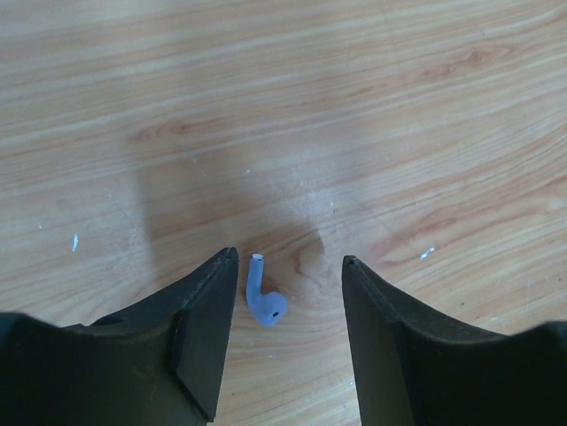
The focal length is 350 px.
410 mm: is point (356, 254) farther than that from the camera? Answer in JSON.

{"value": false}

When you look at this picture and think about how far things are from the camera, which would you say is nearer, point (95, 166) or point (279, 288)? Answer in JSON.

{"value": "point (95, 166)"}

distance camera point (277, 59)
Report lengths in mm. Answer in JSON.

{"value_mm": 146}

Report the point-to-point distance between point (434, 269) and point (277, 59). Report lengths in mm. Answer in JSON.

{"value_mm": 132}

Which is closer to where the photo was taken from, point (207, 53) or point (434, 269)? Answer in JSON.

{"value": "point (207, 53)"}

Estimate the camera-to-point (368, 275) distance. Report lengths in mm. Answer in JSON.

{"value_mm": 114}

